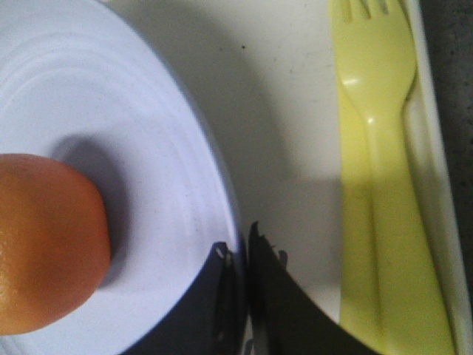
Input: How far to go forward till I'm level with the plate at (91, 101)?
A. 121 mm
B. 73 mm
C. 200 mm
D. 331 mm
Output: B
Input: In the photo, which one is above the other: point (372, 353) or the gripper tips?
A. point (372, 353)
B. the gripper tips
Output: B
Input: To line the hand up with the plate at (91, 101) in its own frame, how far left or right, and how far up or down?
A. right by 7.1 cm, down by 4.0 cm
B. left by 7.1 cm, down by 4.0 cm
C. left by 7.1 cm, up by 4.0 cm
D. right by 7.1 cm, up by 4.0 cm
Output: C
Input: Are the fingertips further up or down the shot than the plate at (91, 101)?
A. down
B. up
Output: A
